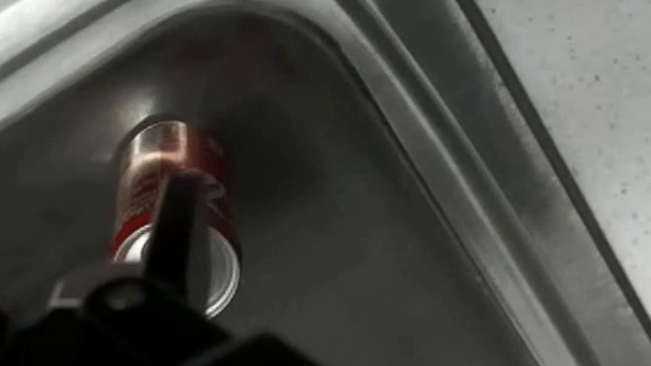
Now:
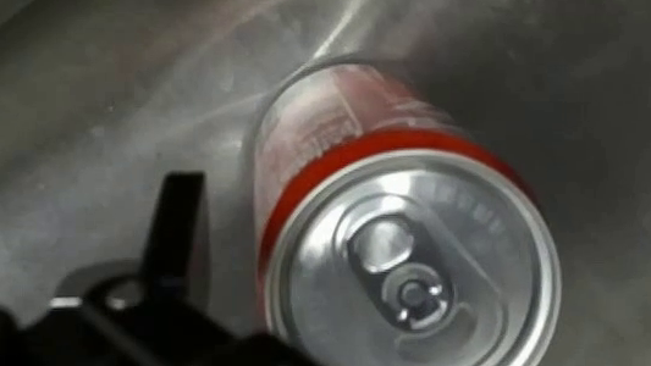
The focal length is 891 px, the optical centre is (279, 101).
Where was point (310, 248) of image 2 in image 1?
[132, 252]
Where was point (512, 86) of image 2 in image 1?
[266, 131]
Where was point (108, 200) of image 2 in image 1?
[37, 184]
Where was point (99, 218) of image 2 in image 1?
[32, 193]
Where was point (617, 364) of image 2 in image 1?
[321, 273]
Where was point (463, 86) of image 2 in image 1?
[239, 130]
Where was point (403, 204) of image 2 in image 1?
hidden
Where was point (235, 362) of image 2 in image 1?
on the gripper
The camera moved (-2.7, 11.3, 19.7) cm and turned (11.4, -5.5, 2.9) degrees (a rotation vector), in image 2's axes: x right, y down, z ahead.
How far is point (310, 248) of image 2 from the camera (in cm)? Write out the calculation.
Same point in image 1: (132, 252)
Lens distortion: small
With the camera's turn undone = (132, 252) rotated by (-11.4, 5.5, -2.9) degrees = (226, 446)
Disparity in y = 446 − 248 = 198 px
Pixels from centre = 446 − 101 = 345 px
Depth = (focal length × move down − pixels from centre × move ahead) ÷ disparity = (891 × 11.3 − 345 × 19.7) ÷ 198 = (10068.3 − 6796.5) ÷ 198 = 3271.8 ÷ 198 = 16.5 cm
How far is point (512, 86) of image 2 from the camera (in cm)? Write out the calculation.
Same point in image 1: (266, 131)
Lens distortion: small
With the camera's turn undone = (266, 131) rotated by (-11.4, 5.5, -2.9) degrees = (359, 311)
Disparity in y = 311 − 86 = 225 px
Pixels from centre = 311 − 101 = 210 px
Depth = (focal length × move down − pixels from centre × move ahead) ÷ disparity = (891 × 11.3 − 210 × 19.7) ÷ 225 = (10068.3 − 4137) ÷ 225 = 5931.3 ÷ 225 = 26.4 cm
